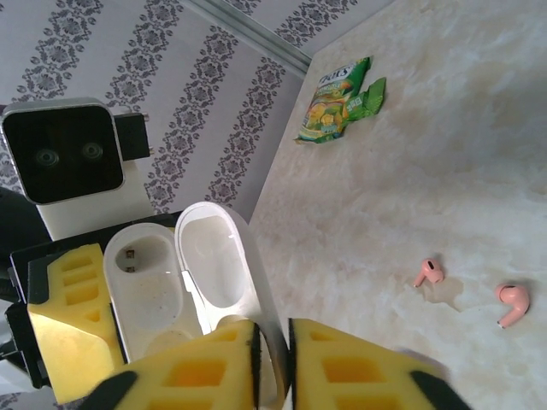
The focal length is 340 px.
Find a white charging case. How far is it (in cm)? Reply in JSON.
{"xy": [183, 284], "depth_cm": 9.9}
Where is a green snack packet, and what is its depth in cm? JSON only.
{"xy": [323, 125], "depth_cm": 56.4}
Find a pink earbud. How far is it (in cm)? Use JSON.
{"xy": [514, 295], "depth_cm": 23.2}
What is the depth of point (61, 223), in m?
0.161
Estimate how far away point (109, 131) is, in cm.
15.3
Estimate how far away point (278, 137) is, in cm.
84.0
